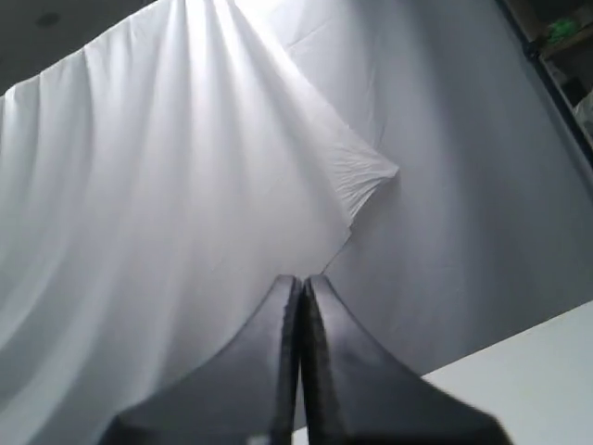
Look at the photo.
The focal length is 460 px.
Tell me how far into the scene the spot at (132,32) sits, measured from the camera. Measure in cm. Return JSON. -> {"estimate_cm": 114.0}
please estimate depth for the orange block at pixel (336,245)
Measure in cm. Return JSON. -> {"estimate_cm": null}
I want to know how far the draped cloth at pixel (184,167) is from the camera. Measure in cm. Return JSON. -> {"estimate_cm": 108.8}
